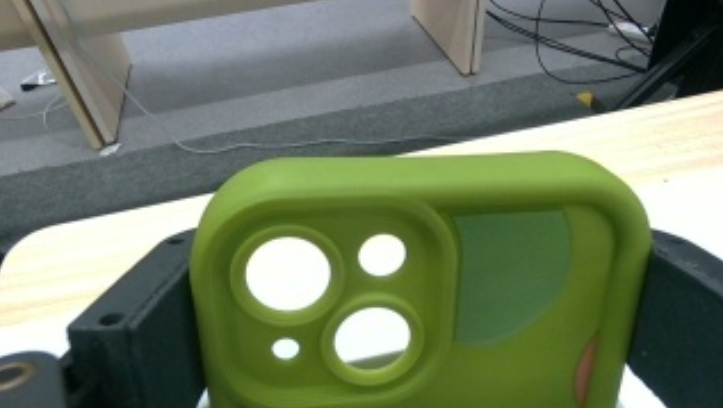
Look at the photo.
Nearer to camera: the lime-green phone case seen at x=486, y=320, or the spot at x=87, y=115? the lime-green phone case seen at x=486, y=320
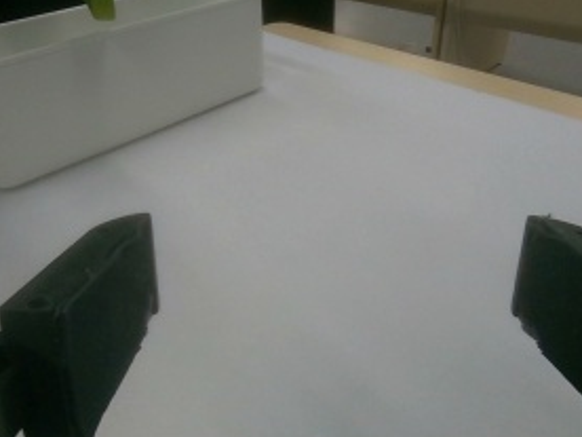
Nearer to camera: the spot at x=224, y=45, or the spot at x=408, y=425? the spot at x=408, y=425
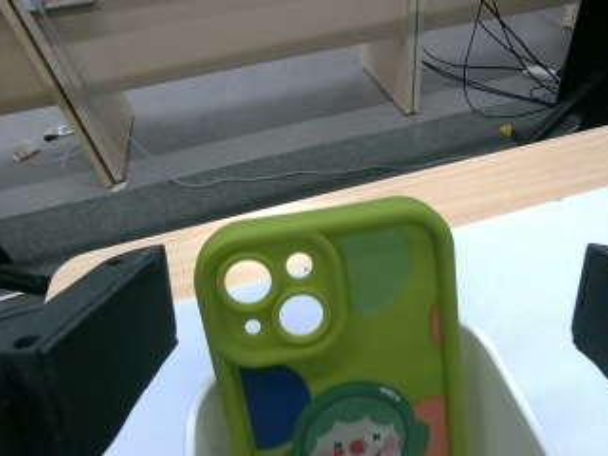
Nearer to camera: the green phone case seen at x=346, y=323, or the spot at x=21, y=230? the green phone case seen at x=346, y=323
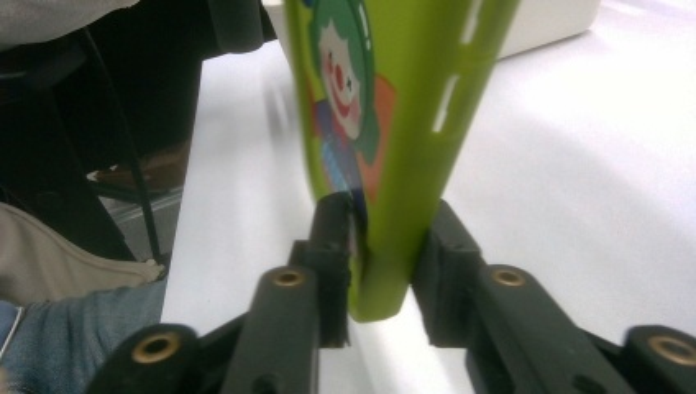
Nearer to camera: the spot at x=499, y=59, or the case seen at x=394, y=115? the case seen at x=394, y=115
